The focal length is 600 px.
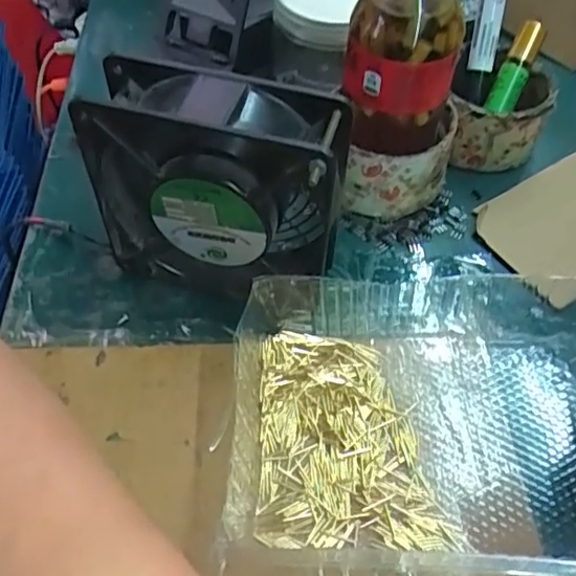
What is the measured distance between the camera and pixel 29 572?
0.596ft

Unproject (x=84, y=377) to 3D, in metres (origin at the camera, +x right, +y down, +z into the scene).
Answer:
(-0.105, 0.046, 0.310)

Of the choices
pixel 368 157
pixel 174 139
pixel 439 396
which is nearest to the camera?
pixel 174 139

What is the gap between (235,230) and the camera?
0.293 meters

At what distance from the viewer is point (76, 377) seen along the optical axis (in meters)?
0.310

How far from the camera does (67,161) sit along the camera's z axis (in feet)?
1.332

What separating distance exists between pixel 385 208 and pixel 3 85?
0.556 meters

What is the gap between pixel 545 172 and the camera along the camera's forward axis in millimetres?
401

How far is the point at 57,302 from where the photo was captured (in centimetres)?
33.9

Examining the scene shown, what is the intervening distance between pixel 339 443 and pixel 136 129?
17.1 centimetres

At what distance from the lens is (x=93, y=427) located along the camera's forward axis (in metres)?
0.292

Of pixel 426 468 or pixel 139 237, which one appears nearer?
pixel 426 468

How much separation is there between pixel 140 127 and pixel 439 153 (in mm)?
176

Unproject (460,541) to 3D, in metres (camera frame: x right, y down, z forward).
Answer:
(0.075, 0.111, 0.263)

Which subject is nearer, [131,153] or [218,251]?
[131,153]

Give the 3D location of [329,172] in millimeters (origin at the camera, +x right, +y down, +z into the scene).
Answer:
(17, -47, 246)

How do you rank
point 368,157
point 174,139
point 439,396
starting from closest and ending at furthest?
1. point 174,139
2. point 439,396
3. point 368,157

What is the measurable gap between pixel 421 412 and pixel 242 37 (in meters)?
0.295

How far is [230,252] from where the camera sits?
1.006ft

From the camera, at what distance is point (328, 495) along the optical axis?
273mm

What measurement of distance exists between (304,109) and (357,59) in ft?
0.234

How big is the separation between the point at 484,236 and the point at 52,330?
25.9cm
